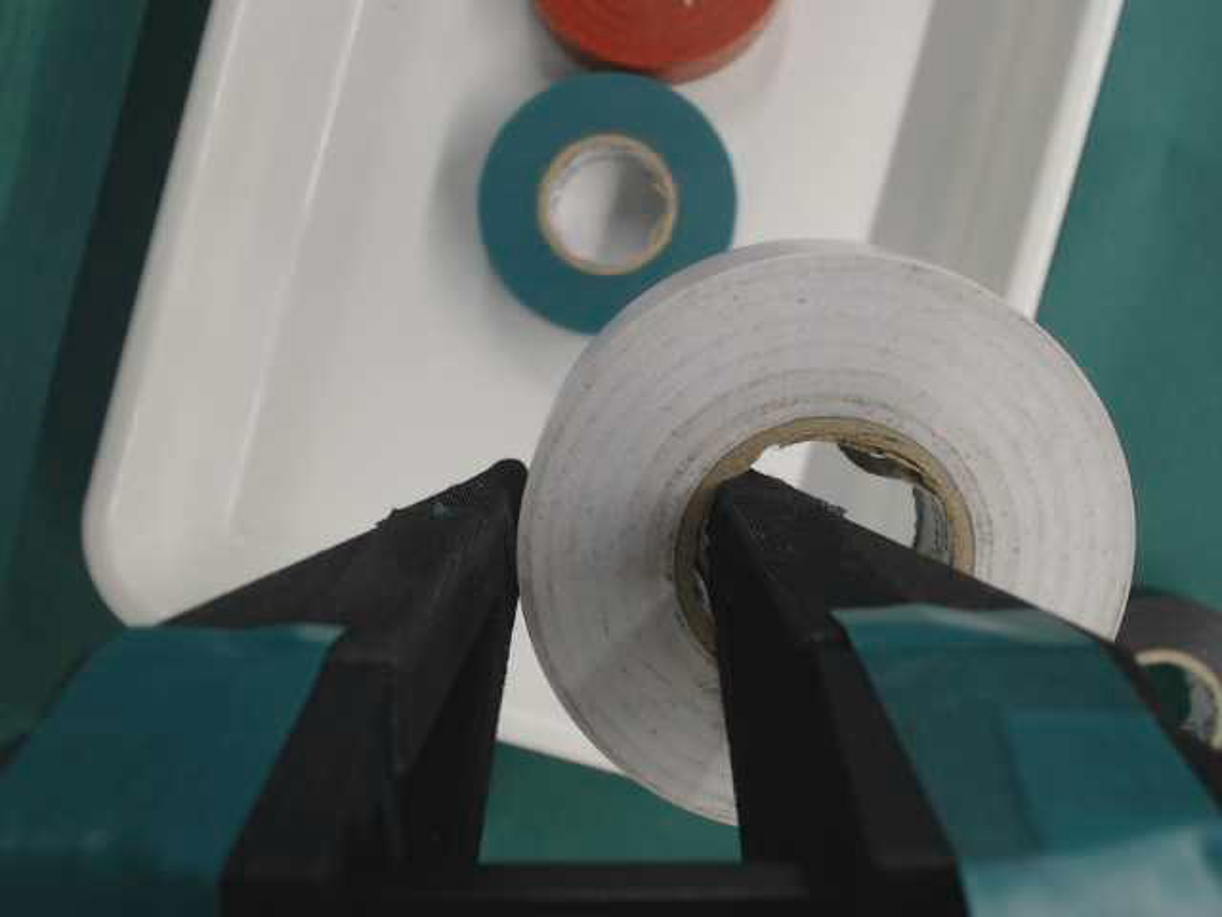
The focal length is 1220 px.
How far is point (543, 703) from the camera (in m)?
0.330
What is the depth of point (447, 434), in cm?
35.7
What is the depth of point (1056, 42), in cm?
31.8
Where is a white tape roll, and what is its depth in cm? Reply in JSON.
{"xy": [778, 335], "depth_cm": 13.9}
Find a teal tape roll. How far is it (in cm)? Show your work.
Pixel: (596, 115)
Endpoints: (491, 261), (707, 124)
Apparent size = sqrt((707 - 491)^2 + (261 - 124)^2) = 256 px
True size ≈ 7.0 cm
Distance = focal length * true size / apparent size = 1220 * 7.0 / 256 = 33.4 cm
